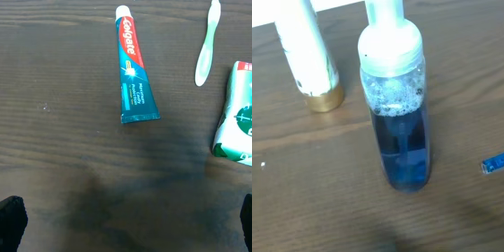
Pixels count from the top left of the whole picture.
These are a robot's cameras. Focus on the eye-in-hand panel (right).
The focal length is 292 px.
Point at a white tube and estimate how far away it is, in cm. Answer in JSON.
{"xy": [305, 49], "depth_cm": 29.1}
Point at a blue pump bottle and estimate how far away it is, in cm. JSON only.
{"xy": [397, 107], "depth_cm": 18.7}
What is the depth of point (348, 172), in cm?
28.2
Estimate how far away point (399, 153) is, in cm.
21.9
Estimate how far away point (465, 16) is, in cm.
44.2
